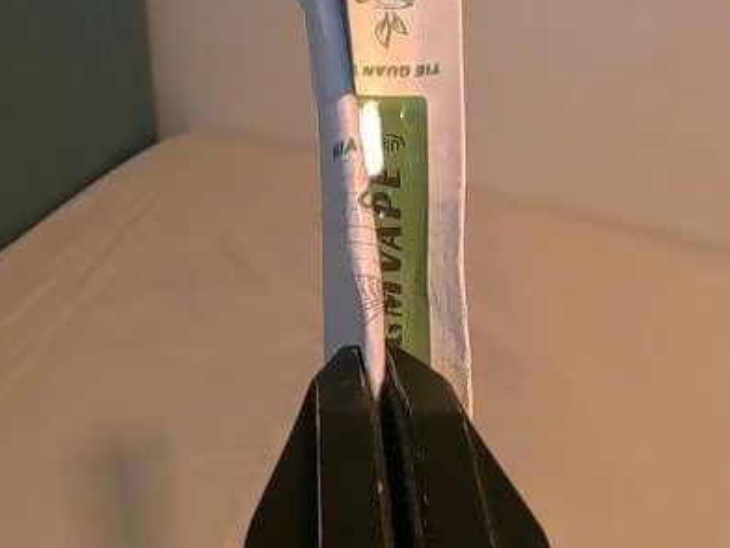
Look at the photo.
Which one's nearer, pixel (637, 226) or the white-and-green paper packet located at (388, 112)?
the white-and-green paper packet located at (388, 112)

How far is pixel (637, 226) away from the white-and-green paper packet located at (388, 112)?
around 0.782m

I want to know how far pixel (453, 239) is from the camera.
around 0.144m

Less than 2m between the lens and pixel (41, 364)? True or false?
true

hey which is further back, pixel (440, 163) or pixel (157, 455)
pixel (157, 455)

